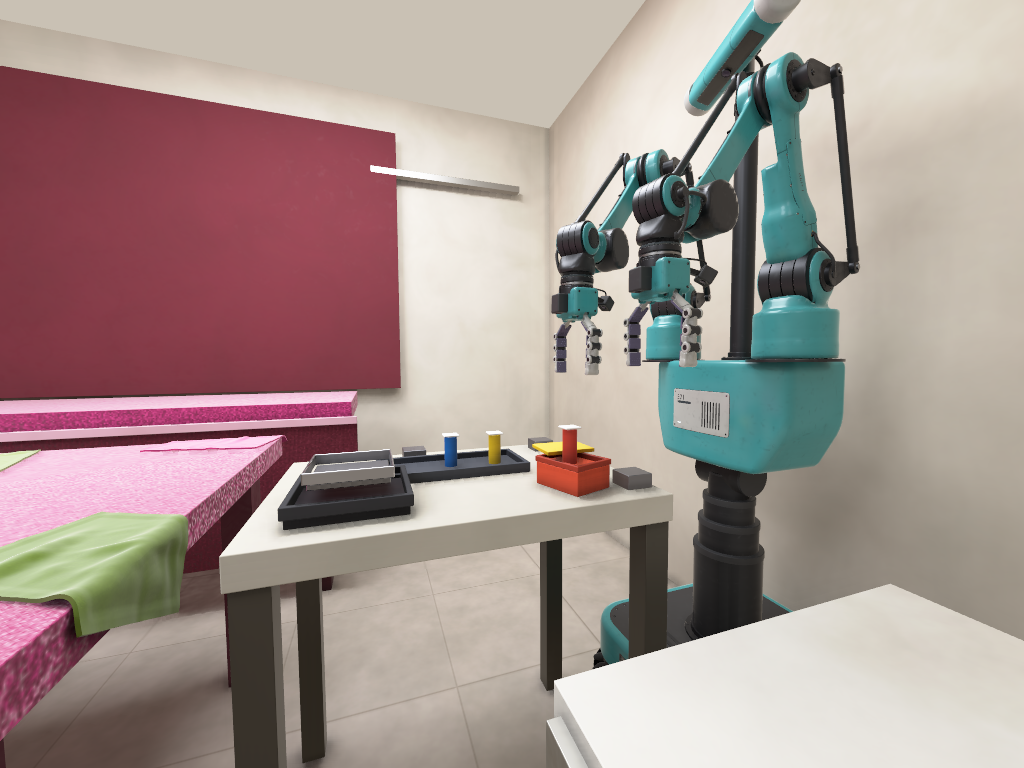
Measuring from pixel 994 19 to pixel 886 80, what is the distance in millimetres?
182

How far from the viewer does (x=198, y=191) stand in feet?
7.02

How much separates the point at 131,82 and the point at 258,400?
1878 mm

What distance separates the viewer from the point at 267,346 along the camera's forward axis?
7.485 feet

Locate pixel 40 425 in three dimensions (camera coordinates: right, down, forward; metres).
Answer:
(-1.583, 0.139, 1.353)

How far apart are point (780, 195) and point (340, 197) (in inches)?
91.36

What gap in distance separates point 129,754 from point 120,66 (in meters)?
2.96

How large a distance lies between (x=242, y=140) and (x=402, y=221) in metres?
0.90

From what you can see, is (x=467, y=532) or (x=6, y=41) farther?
(x=6, y=41)

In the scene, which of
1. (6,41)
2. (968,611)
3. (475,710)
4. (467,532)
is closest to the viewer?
(467,532)

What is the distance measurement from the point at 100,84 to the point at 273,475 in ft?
7.16

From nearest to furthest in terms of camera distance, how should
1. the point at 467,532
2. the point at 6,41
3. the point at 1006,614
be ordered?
the point at 467,532
the point at 1006,614
the point at 6,41

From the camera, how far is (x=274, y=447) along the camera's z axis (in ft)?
4.01

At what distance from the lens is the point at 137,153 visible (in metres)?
2.05

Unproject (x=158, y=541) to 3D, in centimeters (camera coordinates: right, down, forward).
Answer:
(-48.2, 21.5, 55.0)

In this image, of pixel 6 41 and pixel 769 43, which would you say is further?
pixel 6 41

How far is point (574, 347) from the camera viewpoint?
100.69 inches

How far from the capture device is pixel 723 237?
4.788ft

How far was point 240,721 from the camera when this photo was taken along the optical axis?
52.7cm

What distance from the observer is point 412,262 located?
8.473 feet

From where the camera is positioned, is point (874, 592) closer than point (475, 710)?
Yes

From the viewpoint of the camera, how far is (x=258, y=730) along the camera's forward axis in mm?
534

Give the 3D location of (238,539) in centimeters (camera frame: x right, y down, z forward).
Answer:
(-37.6, 21.4, 55.3)
